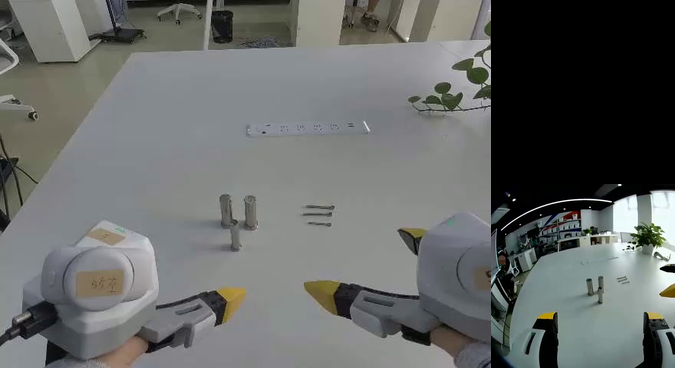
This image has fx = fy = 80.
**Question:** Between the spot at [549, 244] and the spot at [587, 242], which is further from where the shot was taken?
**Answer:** The more distant is the spot at [549, 244].

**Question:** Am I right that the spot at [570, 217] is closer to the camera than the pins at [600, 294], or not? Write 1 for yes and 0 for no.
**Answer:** 0

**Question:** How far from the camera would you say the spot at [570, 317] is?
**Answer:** Around 0.23 m.

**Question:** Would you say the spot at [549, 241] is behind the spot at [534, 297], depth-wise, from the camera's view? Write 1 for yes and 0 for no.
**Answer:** 1

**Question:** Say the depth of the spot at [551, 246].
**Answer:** About 4.39 m.

